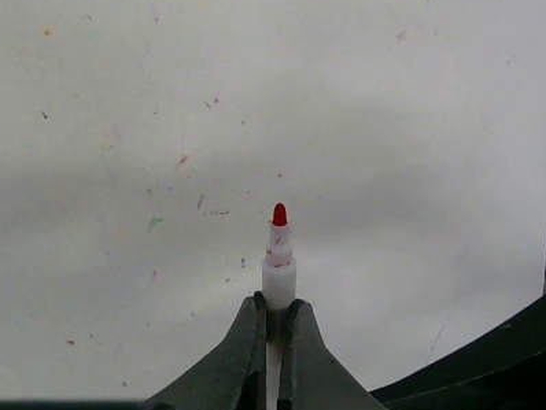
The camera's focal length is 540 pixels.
**Find the depth of pixel (x=107, y=14).**
28.4 cm or so.

**Find the depth of pixel (x=532, y=222).**
61.9 cm or so.

**Find the depth of pixel (x=121, y=298).**
30.1 cm or so.

**Find the depth of pixel (x=321, y=348).**
10.3 cm or so.

**Find the depth of pixel (x=452, y=396).**
15.5 cm or so.

**Find the depth of pixel (x=354, y=13).**
39.7 cm or so.

**How far from pixel (x=532, y=222) is pixel (x=452, y=396)?**
About 53.0 cm apart.

**distance from camera to pixel (x=373, y=173)?**
42.7 cm from the camera.

